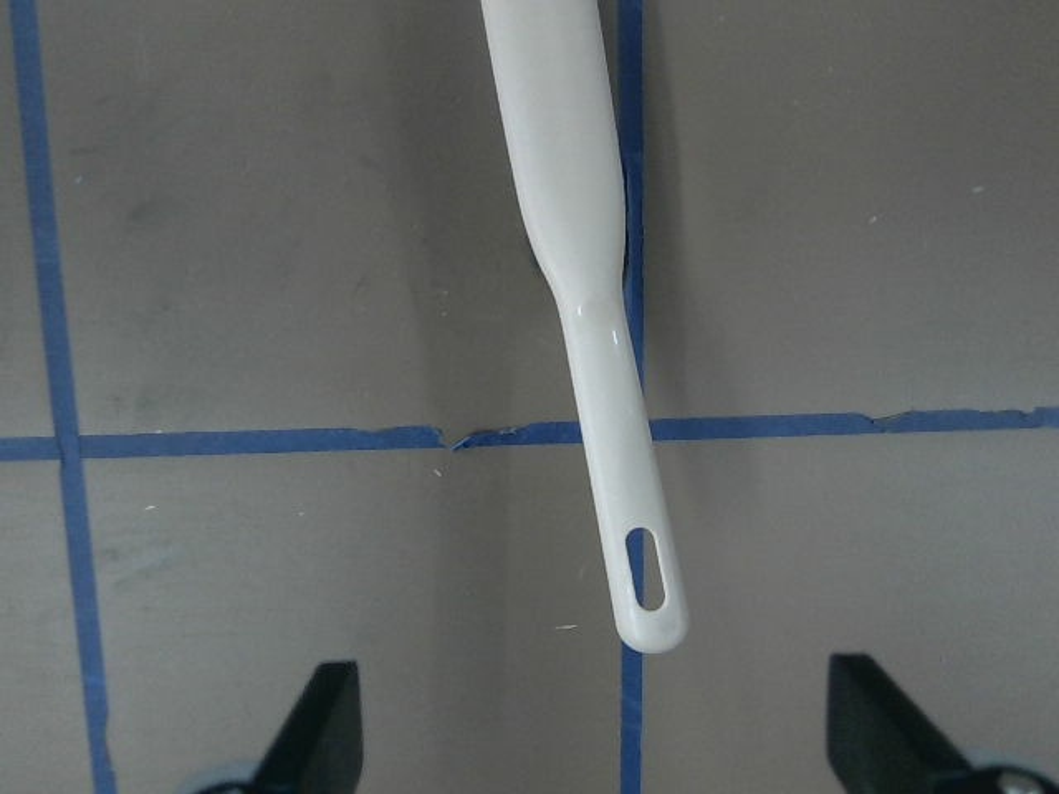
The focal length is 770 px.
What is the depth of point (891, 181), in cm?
32.6
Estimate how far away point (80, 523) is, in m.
0.323
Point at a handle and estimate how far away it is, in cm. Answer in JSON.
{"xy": [619, 447], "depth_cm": 26.0}
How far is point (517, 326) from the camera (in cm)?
32.5
